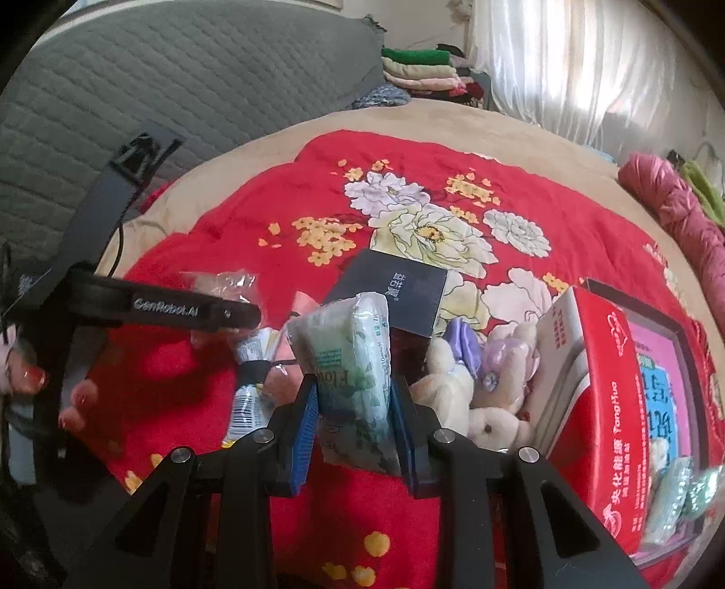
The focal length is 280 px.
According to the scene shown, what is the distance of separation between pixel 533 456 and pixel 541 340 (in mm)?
133

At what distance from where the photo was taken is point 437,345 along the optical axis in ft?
0.536

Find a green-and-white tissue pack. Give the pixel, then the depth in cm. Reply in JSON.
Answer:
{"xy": [349, 361], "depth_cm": 10.2}

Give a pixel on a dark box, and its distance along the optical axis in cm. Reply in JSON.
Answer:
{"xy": [394, 291], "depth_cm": 18.8}

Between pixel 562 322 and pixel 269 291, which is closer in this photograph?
pixel 562 322

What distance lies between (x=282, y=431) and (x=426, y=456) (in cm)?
4.5

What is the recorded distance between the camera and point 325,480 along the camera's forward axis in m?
0.155

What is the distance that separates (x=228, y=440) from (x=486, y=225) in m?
0.389

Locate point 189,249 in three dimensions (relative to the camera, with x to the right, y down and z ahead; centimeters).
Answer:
(-21.3, -7.7, 30.5)

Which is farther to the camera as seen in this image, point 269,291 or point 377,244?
point 377,244

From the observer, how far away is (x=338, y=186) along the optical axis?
16.90 inches

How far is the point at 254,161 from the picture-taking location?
1.708 feet

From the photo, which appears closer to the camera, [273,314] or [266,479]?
[266,479]

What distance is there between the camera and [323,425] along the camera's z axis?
0.117 m

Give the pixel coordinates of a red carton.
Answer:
(608, 408)

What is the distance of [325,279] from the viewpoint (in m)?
0.278

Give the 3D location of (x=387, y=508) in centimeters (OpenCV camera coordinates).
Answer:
(1.9, 12.3, 14.2)

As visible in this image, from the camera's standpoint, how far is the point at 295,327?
0.400 ft

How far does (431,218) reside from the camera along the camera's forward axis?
1.173ft

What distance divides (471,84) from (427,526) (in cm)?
254.2
